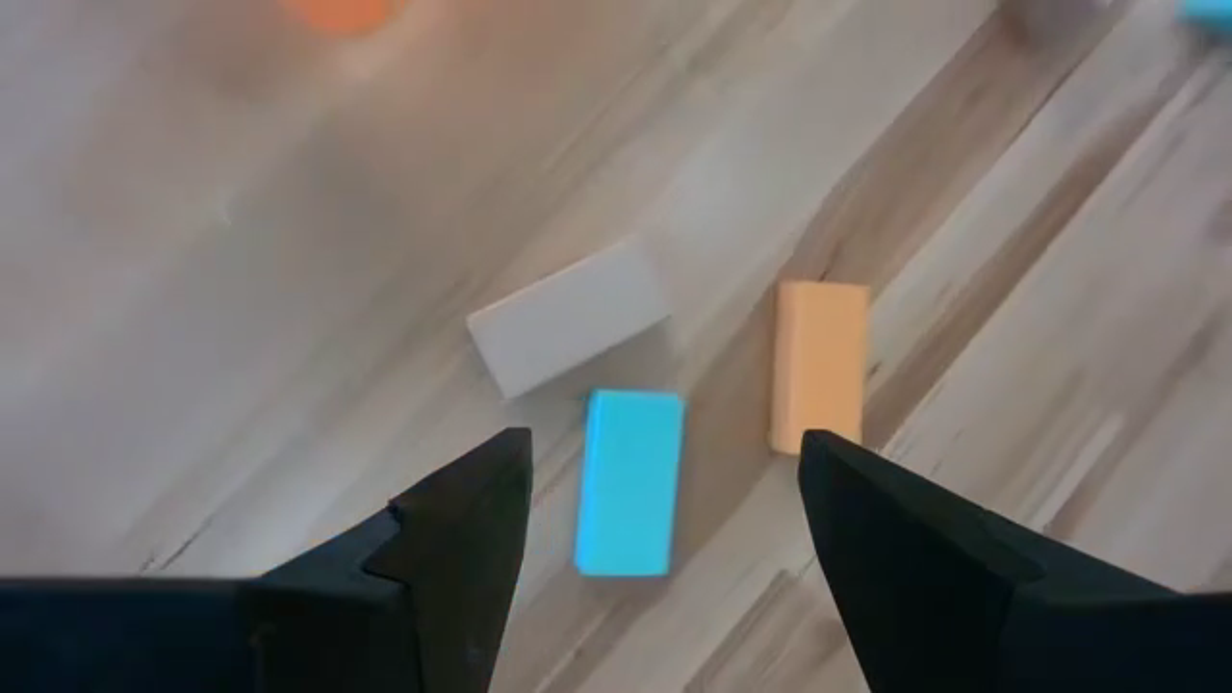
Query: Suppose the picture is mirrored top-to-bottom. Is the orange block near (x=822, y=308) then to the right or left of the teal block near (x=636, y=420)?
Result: right
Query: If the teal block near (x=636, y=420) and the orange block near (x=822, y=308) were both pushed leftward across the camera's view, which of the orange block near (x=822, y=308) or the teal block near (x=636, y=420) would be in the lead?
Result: the teal block
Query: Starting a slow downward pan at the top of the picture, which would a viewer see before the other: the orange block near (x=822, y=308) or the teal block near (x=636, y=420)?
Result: the orange block
